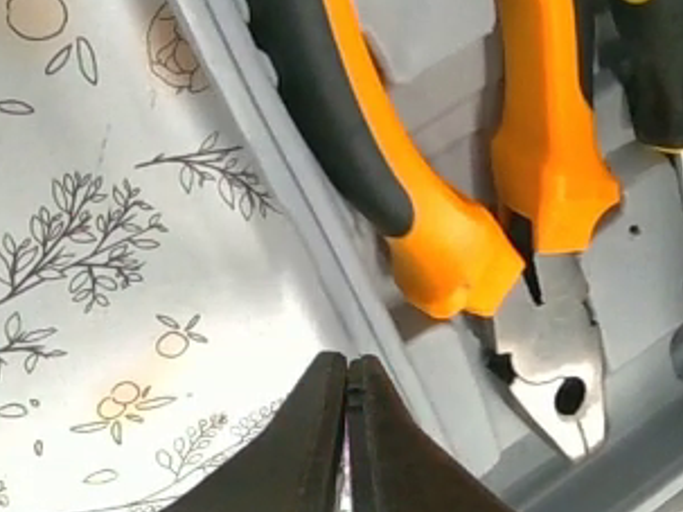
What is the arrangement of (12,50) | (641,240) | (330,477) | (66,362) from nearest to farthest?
1. (330,477)
2. (12,50)
3. (66,362)
4. (641,240)

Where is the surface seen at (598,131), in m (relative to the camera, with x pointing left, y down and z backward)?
(-0.050, -0.024, -0.170)

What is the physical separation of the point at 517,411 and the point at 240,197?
0.078m

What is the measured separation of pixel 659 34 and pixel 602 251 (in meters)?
0.046

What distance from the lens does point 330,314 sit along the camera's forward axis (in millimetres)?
179

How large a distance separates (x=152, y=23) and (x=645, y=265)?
113 millimetres

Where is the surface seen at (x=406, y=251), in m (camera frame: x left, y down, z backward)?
(-0.012, -0.001, -0.157)

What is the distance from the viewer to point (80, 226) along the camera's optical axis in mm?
151

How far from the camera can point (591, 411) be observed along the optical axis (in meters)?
0.194

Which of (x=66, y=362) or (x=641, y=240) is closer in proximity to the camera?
(x=66, y=362)

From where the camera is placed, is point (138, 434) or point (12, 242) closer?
point (12, 242)

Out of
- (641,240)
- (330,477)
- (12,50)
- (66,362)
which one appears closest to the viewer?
(330,477)

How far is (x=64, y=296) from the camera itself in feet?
0.507

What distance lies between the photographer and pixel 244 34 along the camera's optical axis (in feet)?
0.429

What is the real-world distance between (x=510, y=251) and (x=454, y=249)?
14mm

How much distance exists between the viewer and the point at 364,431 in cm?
10.6

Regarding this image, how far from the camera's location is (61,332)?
157 millimetres

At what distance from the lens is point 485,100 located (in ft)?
0.539

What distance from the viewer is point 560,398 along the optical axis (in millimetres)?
189

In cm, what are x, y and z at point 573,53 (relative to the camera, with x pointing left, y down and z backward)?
(-4.0, -3.5, -15.1)

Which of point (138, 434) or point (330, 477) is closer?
point (330, 477)

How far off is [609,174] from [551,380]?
0.046 meters
